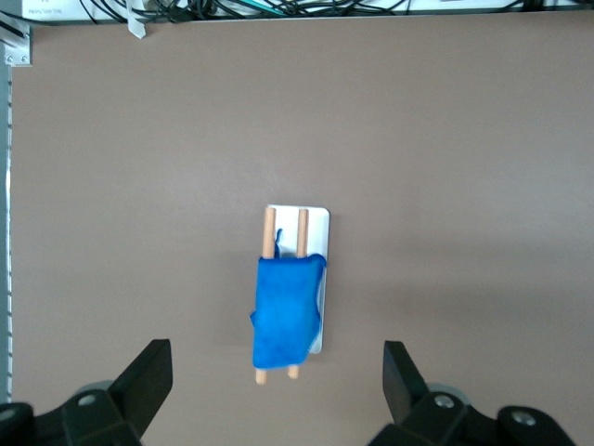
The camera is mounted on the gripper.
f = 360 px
Measure the gap from the fingertips to the blue cloth located at (x=285, y=318).
A. 220 mm
B. 328 mm
C. 147 mm
=> B
